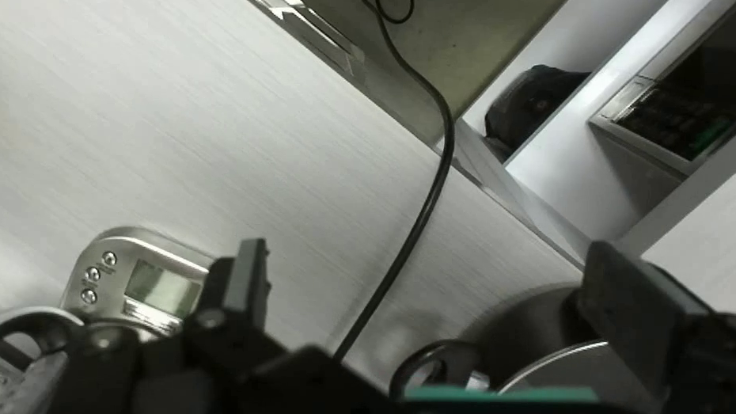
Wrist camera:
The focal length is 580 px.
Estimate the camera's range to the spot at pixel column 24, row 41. Depth: 472 millimetres.
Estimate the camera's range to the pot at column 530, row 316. Depth: 503 millimetres.
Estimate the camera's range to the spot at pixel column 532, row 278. Depth: 547 millimetres.
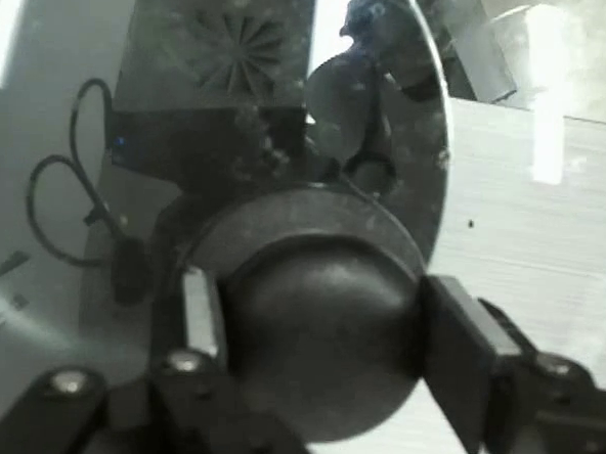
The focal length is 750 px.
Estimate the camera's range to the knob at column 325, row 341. Depth: 157 millimetres.
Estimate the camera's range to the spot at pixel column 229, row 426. Depth: 101 millimetres.
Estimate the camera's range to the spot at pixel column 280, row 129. Depth: 207 millimetres.
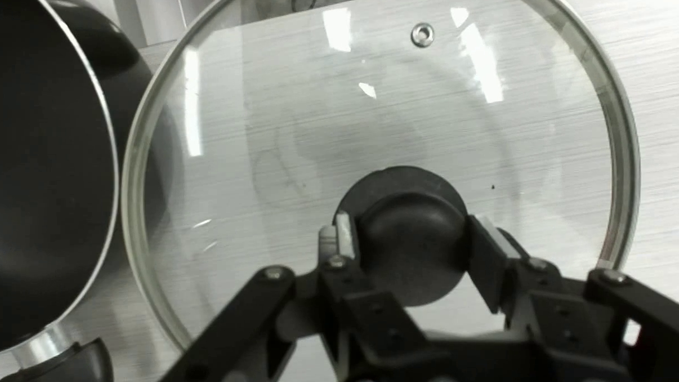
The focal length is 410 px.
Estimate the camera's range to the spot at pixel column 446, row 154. Depth: 323 millimetres.
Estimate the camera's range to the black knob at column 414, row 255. Depth: 155 millimetres.
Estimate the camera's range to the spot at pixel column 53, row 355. Depth: 305 millimetres.
